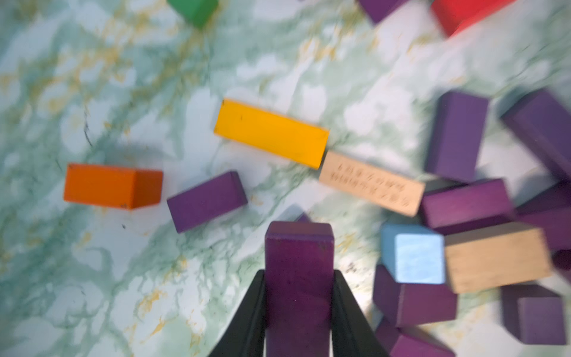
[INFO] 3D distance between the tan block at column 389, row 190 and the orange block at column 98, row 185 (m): 0.222
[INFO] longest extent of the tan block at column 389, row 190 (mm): 75
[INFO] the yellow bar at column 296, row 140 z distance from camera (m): 0.156
